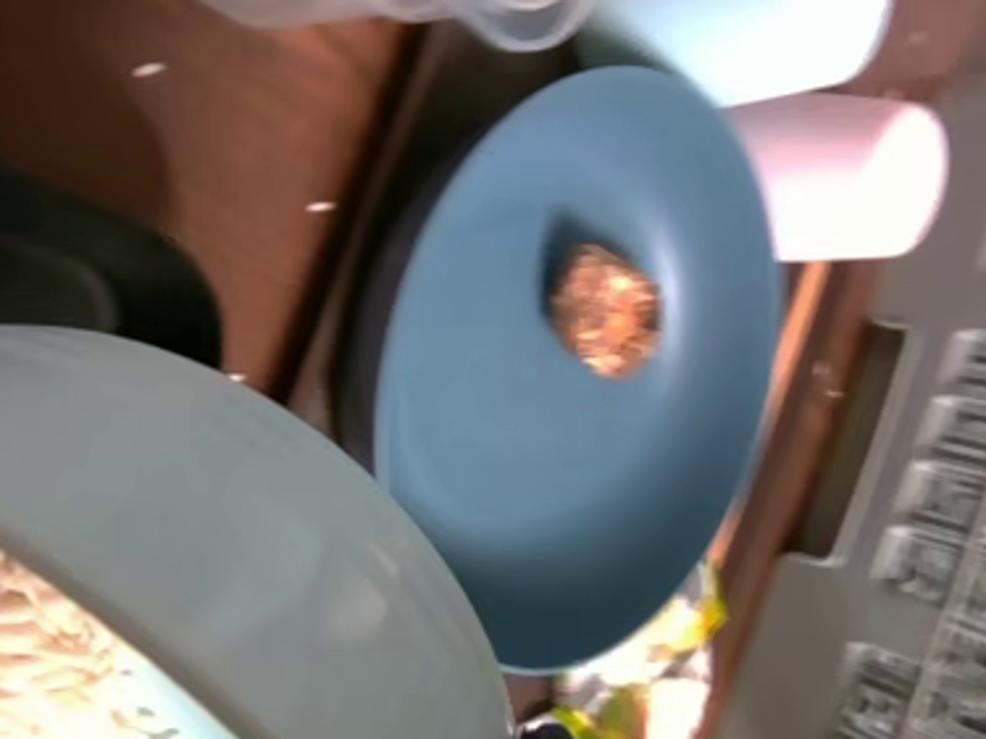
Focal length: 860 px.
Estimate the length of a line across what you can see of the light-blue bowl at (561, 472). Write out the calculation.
Real size ≈ 19.4 cm
Edge pixels: (511, 666), (639, 69)
Size in the image = sqrt((639 - 511)^2 + (666 - 69)^2) = 611 px
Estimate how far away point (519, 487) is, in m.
0.332
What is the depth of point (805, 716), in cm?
49.0
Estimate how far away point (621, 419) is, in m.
0.356
